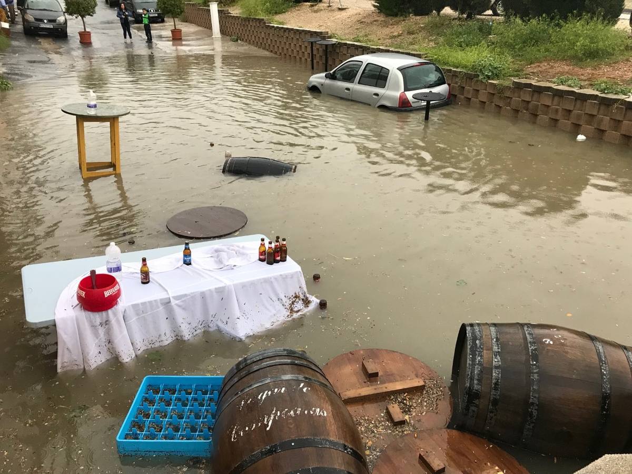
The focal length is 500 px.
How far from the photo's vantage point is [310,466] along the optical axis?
2.39m

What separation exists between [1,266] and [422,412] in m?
5.02

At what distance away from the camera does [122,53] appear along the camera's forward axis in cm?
2175

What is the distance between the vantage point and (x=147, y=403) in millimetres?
3812

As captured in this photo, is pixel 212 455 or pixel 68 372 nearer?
pixel 212 455

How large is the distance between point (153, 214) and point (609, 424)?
6074 millimetres

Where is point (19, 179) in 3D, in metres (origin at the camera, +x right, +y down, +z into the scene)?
(-4.98, -0.97, 8.39)

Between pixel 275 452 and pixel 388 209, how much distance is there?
210 inches

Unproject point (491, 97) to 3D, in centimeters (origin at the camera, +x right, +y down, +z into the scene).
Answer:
(445, -355, 1269)

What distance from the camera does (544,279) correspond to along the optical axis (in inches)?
224

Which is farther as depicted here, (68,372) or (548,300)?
(548,300)

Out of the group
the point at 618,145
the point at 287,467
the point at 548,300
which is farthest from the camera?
the point at 618,145

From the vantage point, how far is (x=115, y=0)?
35094 millimetres

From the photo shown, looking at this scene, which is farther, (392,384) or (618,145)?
(618,145)

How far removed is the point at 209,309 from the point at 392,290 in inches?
79.3

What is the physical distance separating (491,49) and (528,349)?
1275 centimetres

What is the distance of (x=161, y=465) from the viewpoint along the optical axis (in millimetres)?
3455

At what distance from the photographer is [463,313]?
5.13 metres

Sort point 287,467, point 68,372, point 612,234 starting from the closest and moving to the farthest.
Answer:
point 287,467, point 68,372, point 612,234

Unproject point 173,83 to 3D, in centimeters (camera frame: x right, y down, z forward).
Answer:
(-460, -495, 1611)

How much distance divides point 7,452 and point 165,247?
9.60 feet

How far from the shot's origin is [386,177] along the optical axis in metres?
8.66

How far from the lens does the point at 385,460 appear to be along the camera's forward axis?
3.40m
